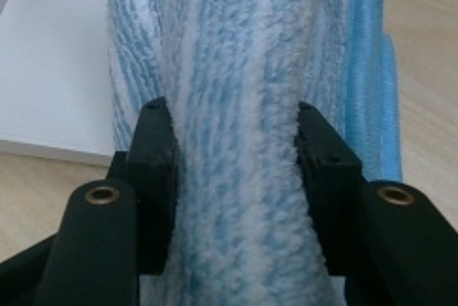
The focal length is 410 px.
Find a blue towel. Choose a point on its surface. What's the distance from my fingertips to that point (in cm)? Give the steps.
Where the fingertips would meet: at (222, 125), depth ≈ 11.2 cm
Blue towel: at (244, 36), depth ≈ 7.9 cm
Forward = object depth − fingertip depth = 7.9 − 11.2 = -3.3 cm
Right of the fingertips ≈ 0.2 cm
Down from the fingertips ≈ -1.9 cm
Distance = √(forward² + right² + down²) = √((-3.3)² + 0.2² + (-1.9)²) = 3.8 cm
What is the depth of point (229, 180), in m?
0.071
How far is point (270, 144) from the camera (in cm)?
7.4
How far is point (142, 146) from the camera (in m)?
0.076
